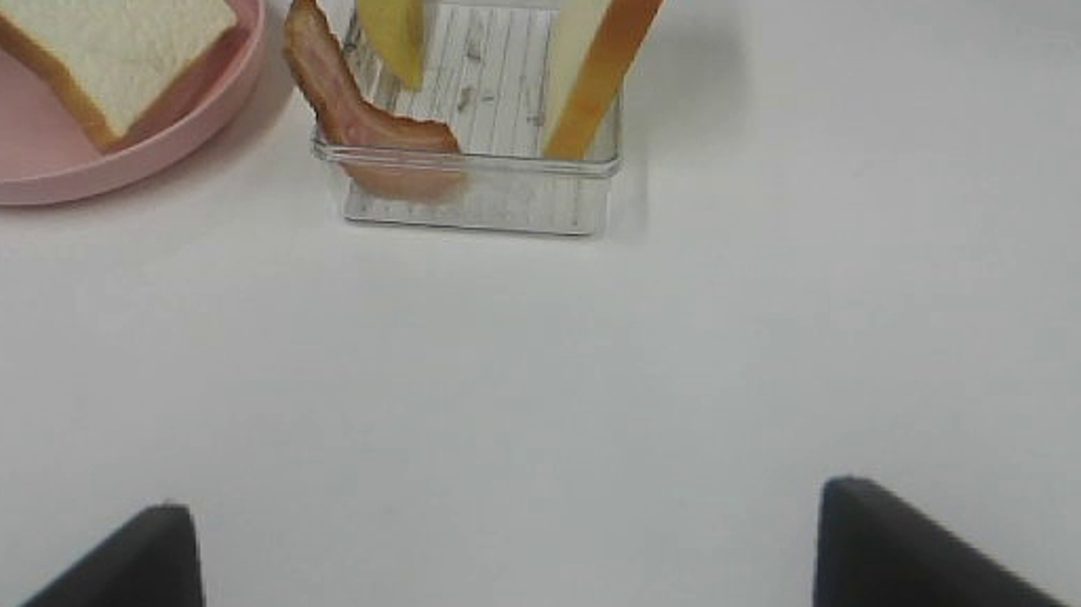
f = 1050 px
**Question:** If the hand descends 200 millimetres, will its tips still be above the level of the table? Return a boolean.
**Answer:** True

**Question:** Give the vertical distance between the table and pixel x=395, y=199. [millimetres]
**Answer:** 16

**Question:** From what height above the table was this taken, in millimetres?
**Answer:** 350

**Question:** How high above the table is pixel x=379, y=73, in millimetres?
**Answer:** 18

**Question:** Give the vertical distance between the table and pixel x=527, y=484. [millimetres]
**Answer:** 0

